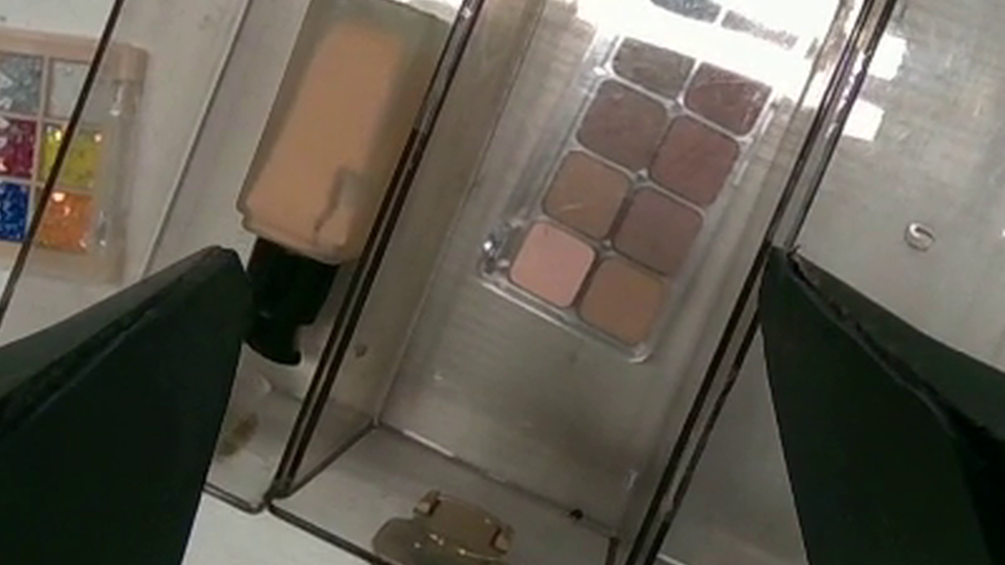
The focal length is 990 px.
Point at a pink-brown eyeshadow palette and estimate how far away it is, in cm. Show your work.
Location: (707, 38)
Endpoints: (587, 56), (758, 142)
Apparent span = √((758 − 587)² + (142 − 56)²) = 191 px
True span ≈ 5.1 cm
Distance from the camera = focal length × true span / apparent span = 990 × 5.1 / 191 = 26.4 cm
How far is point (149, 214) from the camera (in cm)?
28.8
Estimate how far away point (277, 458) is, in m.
0.24
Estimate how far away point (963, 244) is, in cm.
25.7
